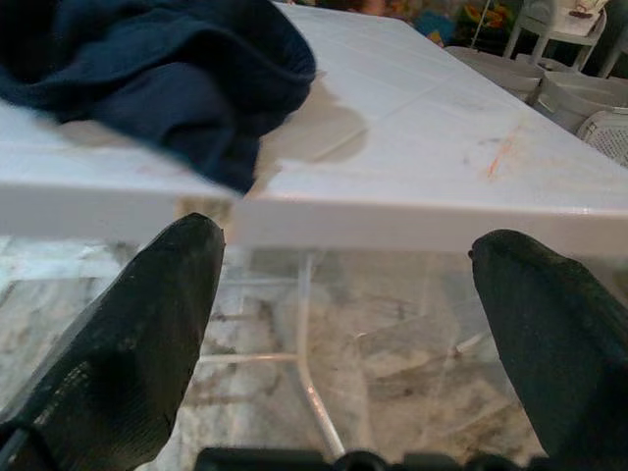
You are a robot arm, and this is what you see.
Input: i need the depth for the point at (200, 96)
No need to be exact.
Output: 23 centimeters
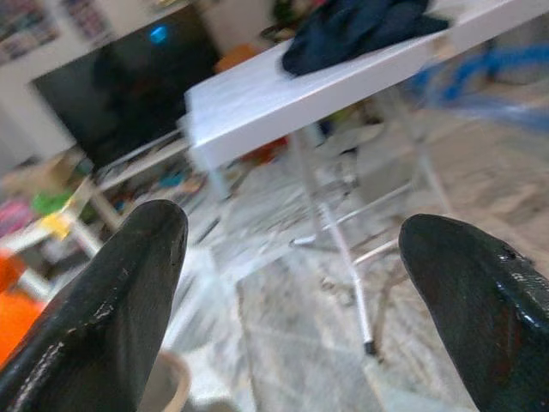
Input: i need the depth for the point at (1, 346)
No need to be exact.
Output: 31 centimeters
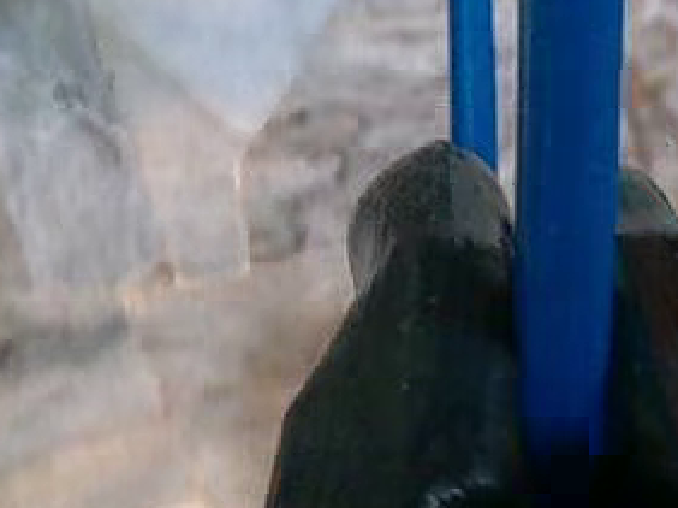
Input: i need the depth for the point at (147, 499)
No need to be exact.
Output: 79 centimeters
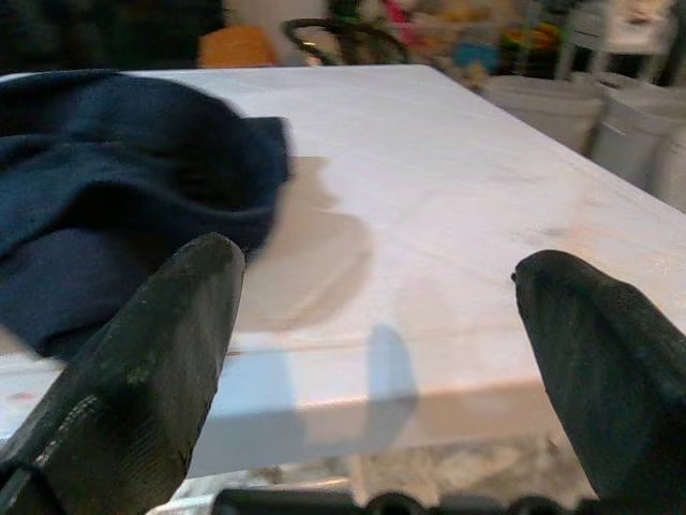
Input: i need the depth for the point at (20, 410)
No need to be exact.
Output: 16 centimeters
